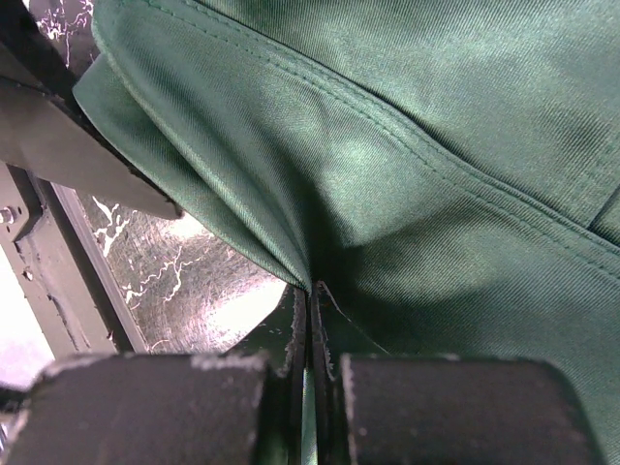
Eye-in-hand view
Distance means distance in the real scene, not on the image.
From point <24, 24> to point <376, 336> it is 15 cm.
The real-world distance between point <453, 95> and point <294, 346> is approximately 8 cm.
The camera's distance to point <196, 313> is greater than its distance to point <276, 173> by 8 cm.
